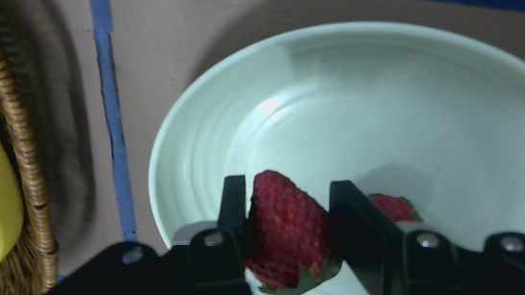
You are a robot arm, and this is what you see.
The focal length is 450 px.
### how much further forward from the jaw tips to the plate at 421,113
Around 2.9 centimetres

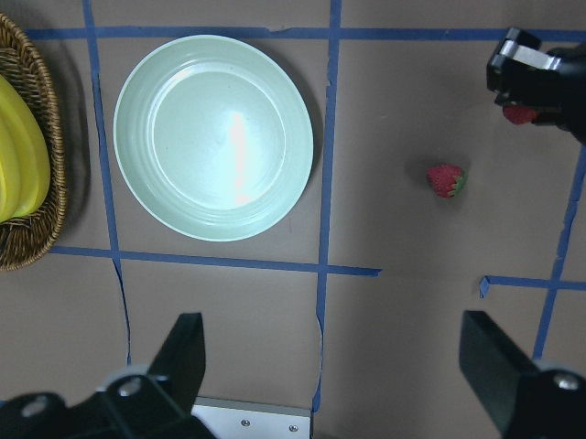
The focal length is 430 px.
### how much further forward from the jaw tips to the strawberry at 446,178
Around 24.5 centimetres

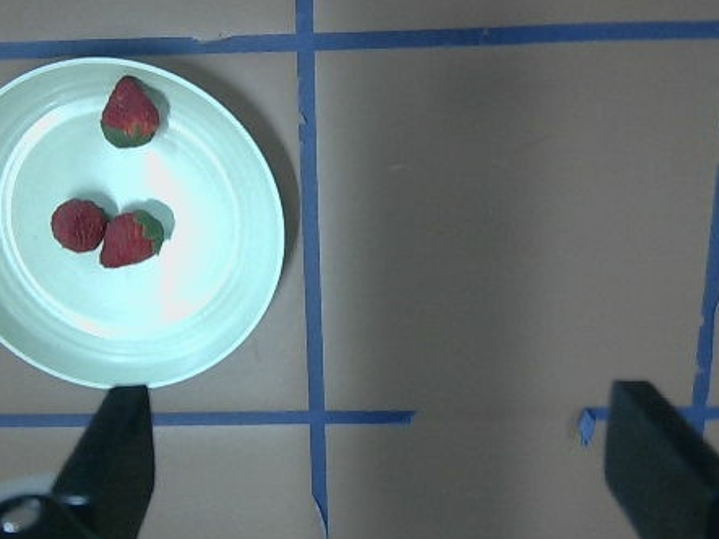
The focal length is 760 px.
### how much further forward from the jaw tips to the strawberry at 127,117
Around 25.7 centimetres

